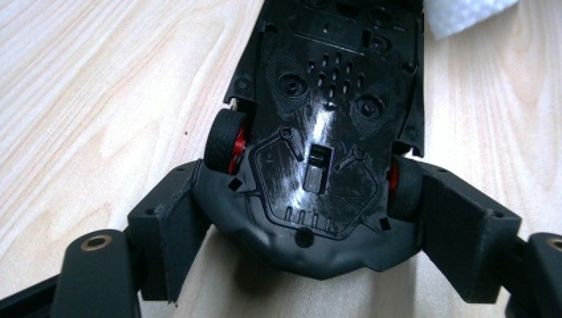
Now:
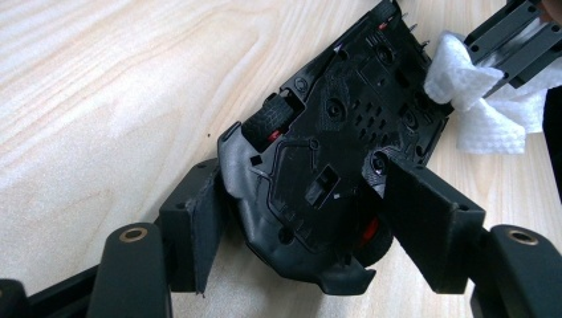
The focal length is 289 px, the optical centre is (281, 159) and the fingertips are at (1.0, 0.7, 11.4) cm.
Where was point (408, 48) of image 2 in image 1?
out of view
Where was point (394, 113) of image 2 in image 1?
[357, 48]
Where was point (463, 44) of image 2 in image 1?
out of view
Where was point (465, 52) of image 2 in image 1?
out of view
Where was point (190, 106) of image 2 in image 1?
[166, 112]
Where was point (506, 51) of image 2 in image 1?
out of view
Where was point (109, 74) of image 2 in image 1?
[96, 108]
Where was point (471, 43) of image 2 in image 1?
out of view
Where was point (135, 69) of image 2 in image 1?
[116, 96]
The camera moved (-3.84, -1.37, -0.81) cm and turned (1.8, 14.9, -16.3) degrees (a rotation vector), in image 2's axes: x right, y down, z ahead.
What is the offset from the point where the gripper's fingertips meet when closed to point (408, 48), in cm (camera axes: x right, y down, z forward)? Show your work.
Same point in image 1: out of view, so can't triangulate
Depth ≈ 11.9 cm
Right of the camera = (x − centre x) × depth / focal length = (408 − 281) × 11.9 / 289 = 5.2 cm
Down from the camera = (y − centre y) × depth / focal length = (48 − 159) × 11.9 / 289 = -4.6 cm
From the fingertips = (right, down, depth) − fingertips = (5.2, -4.6, 11.9) − (1.0, 0.7, 11.4) = (4.2, -5.3, 0.5) cm
Between the fingers? no
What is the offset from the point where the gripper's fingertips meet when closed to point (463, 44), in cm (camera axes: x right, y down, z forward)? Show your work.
Same point in image 1: out of view, so can't triangulate
Depth ≈ 12.8 cm
Right of the camera ≈ 8.2 cm
Down from the camera ≈ -5.2 cm
From the fingertips = (right, down, depth) − fingertips = (8.2, -5.2, 12.8) − (1.0, 0.7, 11.4) = (7.2, -5.9, 1.4) cm
Between the fingers? no
